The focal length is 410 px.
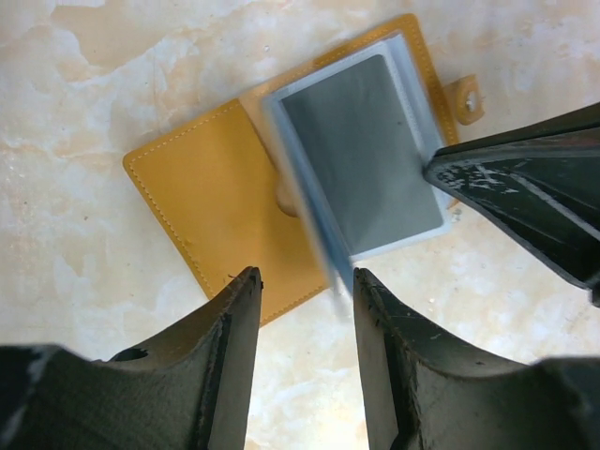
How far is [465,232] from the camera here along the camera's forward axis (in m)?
0.239

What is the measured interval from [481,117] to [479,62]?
1.20 inches

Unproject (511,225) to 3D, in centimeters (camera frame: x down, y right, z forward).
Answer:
(0.0, 9.0, 17.0)

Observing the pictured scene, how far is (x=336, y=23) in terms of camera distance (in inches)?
7.69

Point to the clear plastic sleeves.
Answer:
(362, 150)

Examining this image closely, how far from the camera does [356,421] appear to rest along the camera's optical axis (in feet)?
0.815

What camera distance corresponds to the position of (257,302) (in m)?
0.137

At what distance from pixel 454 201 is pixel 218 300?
130 mm

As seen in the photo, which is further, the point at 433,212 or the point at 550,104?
the point at 550,104

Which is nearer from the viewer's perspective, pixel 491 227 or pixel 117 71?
pixel 117 71

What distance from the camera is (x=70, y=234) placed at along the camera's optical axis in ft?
0.610

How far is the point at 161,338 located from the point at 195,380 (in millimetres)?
23

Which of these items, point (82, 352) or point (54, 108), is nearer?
point (54, 108)

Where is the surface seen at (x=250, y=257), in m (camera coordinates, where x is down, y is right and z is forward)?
(0.017, -0.025, 0.209)

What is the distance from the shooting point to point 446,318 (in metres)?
0.249

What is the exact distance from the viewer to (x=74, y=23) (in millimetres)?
169

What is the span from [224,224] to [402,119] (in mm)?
98

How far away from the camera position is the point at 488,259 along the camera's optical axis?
24.7cm
